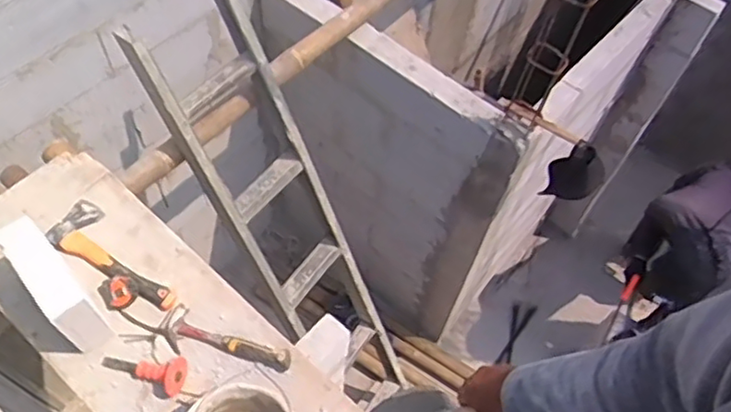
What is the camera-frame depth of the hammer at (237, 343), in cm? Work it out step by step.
Edges: (176, 320), (291, 361)
Physical size parallel to the image plane ~ 26.2 cm
Size in pixels = sqrt((291 - 176)**2 + (361 - 320)**2) = 122 px
Focal length ~ 640 px
Depth = focal length * physical size / size in pixels = 640 * 26.2 / 122 = 137.4 cm
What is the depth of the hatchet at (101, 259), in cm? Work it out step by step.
Edges: (68, 212), (167, 311)
Physical size parallel to the image plane ~ 32.1 cm
Size in pixels = sqrt((167 - 68)**2 + (311 - 212)**2) = 140 px
Depth = focal length * physical size / size in pixels = 640 * 32.1 / 140 = 146.7 cm
